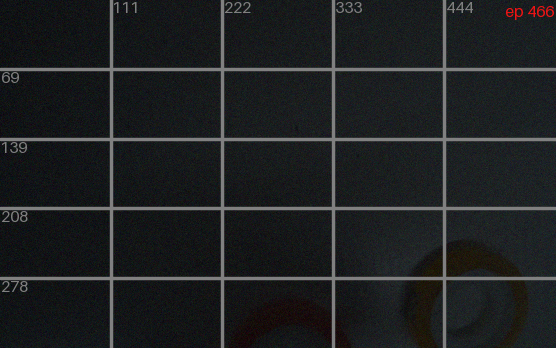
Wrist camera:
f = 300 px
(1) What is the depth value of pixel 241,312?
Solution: 118 millimetres.
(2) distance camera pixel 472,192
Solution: 118 millimetres.
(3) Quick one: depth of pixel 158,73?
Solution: 113 millimetres.
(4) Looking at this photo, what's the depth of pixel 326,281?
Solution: 118 millimetres.
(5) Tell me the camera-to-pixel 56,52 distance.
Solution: 112 millimetres.
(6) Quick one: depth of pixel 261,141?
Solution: 115 millimetres.
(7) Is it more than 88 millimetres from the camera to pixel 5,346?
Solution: Yep.
